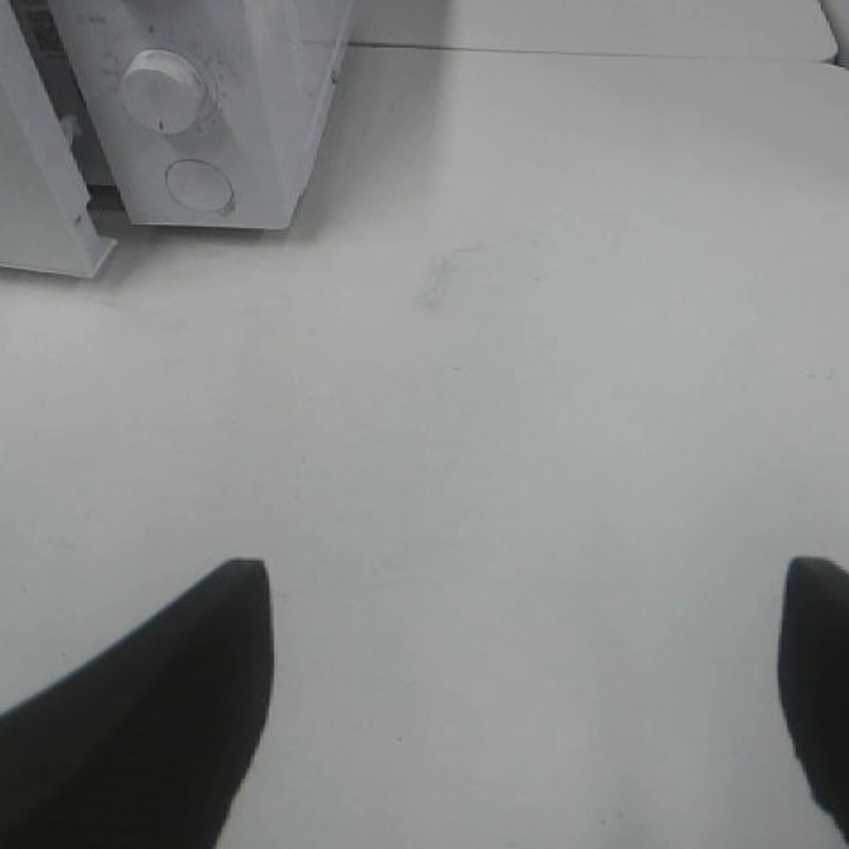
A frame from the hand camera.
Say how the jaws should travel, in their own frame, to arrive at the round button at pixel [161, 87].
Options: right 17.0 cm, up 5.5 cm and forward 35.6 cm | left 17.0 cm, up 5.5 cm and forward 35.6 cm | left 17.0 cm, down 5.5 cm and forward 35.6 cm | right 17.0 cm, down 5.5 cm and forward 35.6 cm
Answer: left 17.0 cm, up 5.5 cm and forward 35.6 cm
